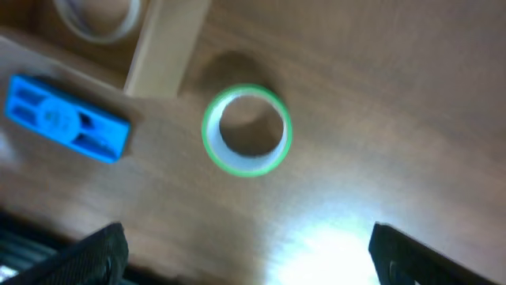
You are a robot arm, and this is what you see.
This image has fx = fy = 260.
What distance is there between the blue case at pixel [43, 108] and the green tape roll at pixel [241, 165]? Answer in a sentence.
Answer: Going straight from the blue case at pixel [43, 108] to the green tape roll at pixel [241, 165] covers 24.3 cm.
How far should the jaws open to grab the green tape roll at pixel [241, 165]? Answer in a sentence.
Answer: A grasp on the green tape roll at pixel [241, 165] requires a jaw opening of about 9.8 cm.
